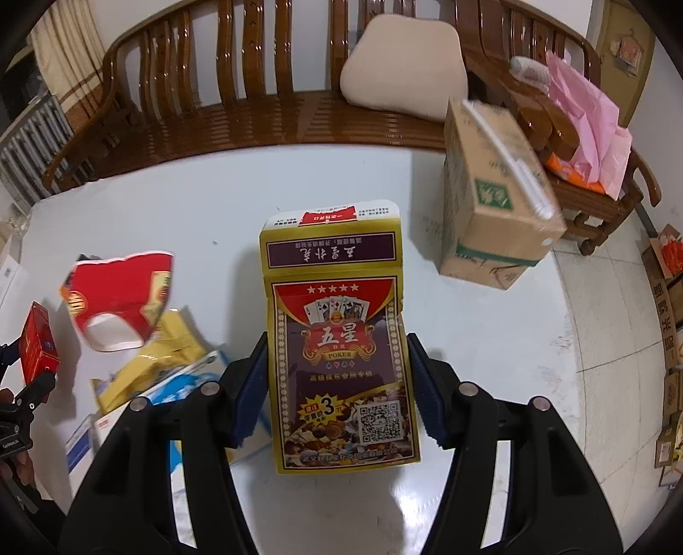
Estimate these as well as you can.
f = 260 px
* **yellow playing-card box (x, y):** x=337, y=342
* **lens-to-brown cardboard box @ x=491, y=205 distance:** 10 cm
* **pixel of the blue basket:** No blue basket in this image
